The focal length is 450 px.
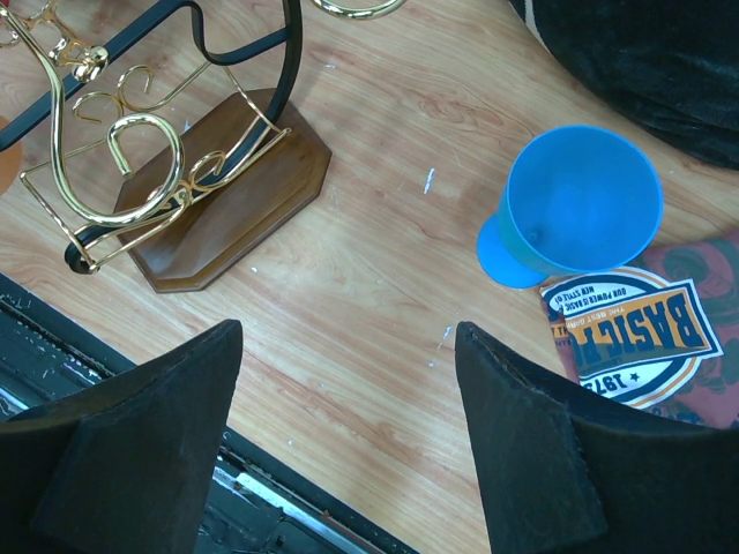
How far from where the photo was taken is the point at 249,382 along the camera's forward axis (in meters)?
0.420

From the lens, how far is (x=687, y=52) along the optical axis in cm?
28.1

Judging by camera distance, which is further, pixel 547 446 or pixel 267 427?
pixel 267 427

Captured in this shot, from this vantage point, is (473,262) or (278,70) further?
(278,70)

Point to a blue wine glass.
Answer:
(583,197)

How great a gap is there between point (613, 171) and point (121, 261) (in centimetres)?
43.7

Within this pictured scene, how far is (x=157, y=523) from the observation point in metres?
0.089

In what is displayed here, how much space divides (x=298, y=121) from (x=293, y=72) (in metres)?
0.069

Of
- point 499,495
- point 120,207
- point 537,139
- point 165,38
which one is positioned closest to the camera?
point 499,495

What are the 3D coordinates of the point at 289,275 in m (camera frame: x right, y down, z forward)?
(-0.073, 0.001, 0.430)

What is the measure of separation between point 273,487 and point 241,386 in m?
0.097

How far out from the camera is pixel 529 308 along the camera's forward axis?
1.323ft

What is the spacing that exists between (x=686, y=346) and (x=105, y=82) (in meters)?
0.610

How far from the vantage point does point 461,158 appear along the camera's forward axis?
1.402ft

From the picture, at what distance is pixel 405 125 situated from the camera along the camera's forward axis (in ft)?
1.434

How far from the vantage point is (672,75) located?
0.984 feet

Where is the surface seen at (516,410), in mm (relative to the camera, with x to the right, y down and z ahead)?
(30, 27, 90)

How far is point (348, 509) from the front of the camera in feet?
1.322
